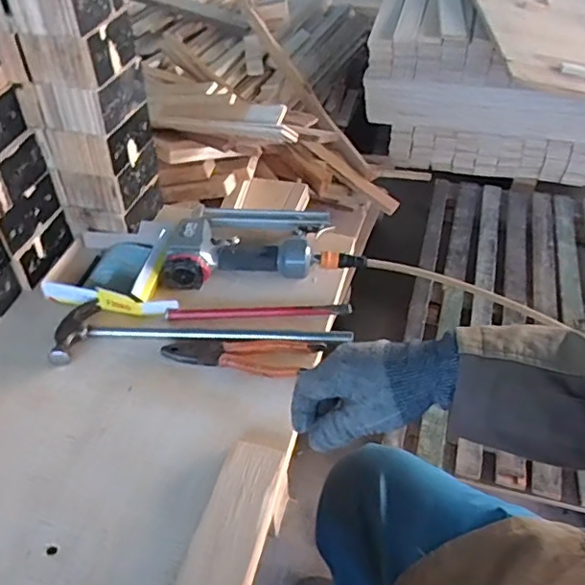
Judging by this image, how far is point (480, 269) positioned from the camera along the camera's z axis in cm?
155.5

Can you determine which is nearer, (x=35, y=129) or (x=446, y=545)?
(x=446, y=545)

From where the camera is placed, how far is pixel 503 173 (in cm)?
188.0

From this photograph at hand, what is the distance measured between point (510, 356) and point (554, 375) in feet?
0.115

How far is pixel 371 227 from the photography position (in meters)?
1.588

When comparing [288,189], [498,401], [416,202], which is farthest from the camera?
[416,202]

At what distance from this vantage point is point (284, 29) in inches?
78.53

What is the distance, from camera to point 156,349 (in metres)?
0.683

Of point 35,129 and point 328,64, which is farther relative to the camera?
point 328,64

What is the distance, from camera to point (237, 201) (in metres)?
1.291

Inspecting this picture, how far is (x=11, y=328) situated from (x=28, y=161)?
0.216m

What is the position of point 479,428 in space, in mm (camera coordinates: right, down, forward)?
(155, 113, 471)

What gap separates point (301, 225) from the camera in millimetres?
830

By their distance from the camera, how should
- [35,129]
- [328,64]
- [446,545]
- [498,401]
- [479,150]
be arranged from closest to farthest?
[498,401], [446,545], [35,129], [479,150], [328,64]

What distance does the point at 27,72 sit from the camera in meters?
0.694

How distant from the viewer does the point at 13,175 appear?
2.333 feet

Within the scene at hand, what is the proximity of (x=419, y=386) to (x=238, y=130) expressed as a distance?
0.688m

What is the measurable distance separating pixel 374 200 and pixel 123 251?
3.020 feet

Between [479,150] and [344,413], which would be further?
[479,150]

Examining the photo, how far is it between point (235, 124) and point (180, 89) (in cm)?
29.6

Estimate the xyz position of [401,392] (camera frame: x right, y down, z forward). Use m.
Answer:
(0.089, 0.082, 0.462)

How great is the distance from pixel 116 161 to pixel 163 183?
53.4 centimetres

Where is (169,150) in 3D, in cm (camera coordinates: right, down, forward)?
(-26.3, -30.4, 121.3)
